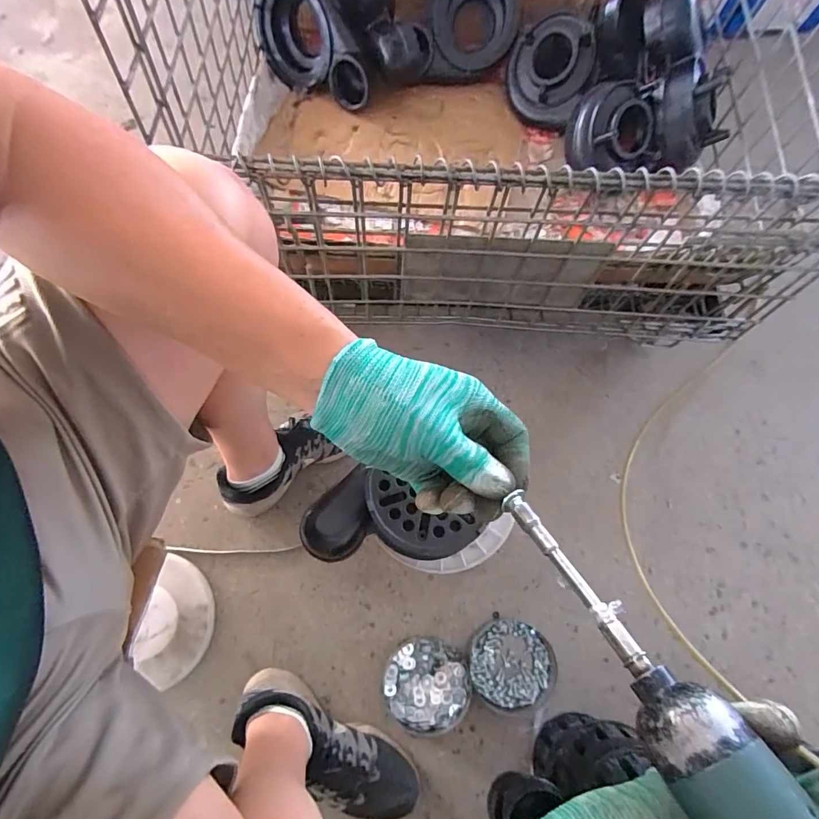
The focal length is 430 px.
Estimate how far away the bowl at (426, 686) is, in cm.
67.1
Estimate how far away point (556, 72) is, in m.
0.685
